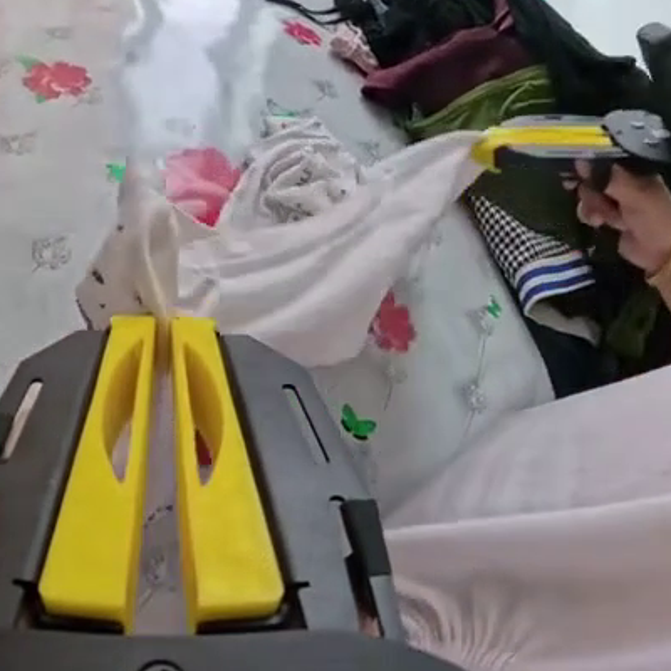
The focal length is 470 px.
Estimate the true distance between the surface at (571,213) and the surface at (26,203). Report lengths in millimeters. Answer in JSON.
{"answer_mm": 786}

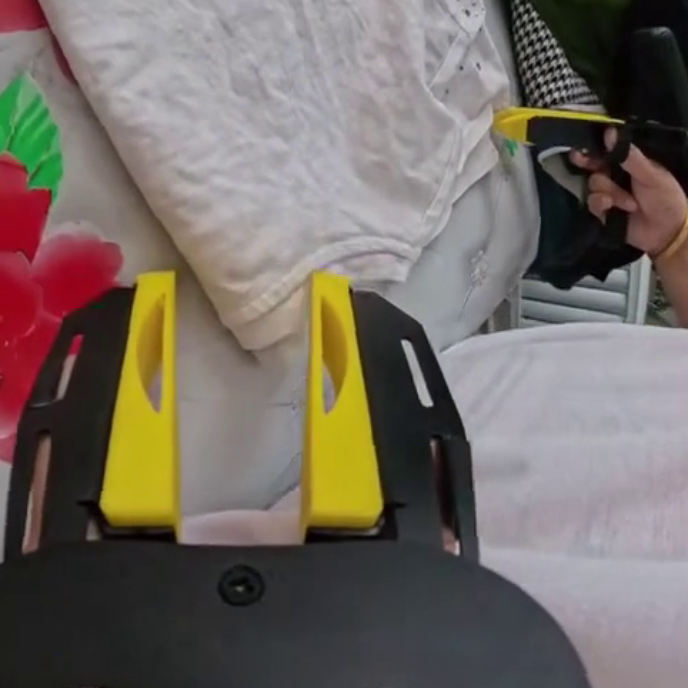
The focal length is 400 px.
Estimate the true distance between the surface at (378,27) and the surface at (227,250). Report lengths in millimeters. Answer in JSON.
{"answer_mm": 193}

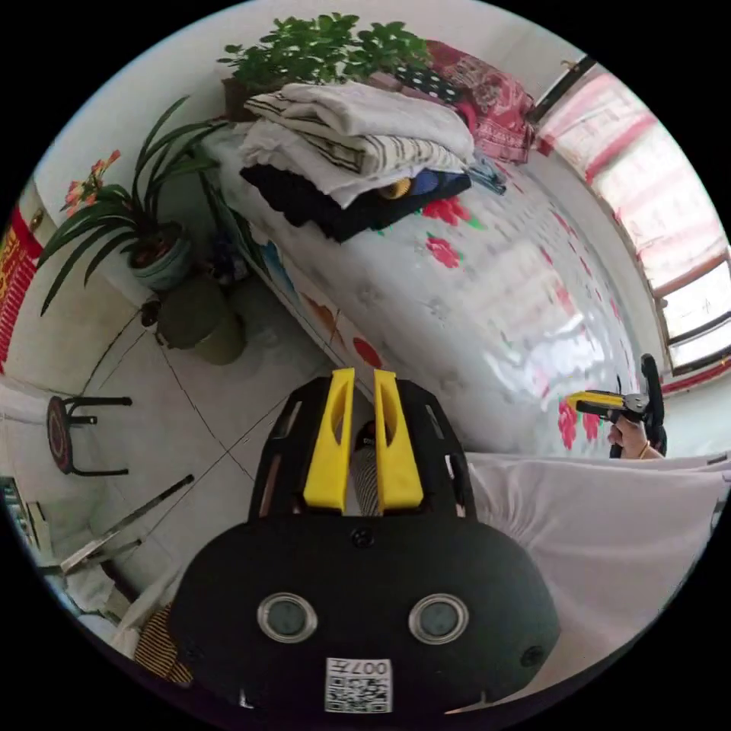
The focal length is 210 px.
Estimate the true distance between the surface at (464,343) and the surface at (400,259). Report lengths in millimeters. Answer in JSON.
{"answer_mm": 150}

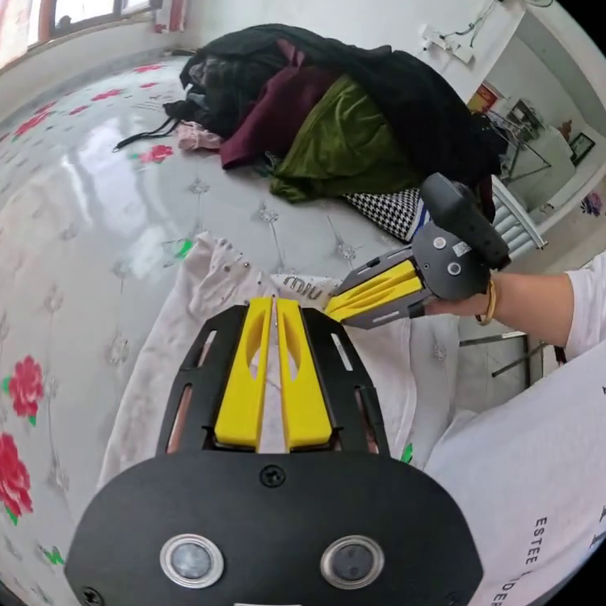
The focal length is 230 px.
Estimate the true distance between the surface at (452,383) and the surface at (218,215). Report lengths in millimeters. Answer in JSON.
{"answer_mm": 506}

